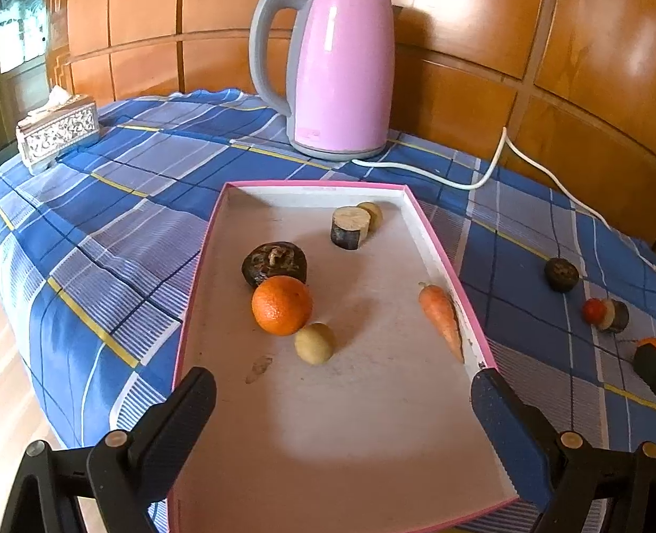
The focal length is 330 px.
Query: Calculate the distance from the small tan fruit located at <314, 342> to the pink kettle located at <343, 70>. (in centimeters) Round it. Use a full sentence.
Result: A string stretched from the small tan fruit located at <314, 342> to the pink kettle located at <343, 70> would measure 32 cm.
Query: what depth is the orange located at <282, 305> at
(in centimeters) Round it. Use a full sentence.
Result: The distance from the camera to the orange located at <282, 305> is 19 cm.
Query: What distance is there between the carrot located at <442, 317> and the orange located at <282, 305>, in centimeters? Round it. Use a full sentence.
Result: The Euclidean distance from the carrot located at <442, 317> to the orange located at <282, 305> measures 11 cm.
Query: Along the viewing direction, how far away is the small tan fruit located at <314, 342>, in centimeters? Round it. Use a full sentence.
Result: The depth at the small tan fruit located at <314, 342> is 19 cm.
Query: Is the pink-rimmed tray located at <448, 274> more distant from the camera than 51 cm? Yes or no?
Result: no
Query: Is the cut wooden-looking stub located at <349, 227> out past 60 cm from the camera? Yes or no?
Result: no
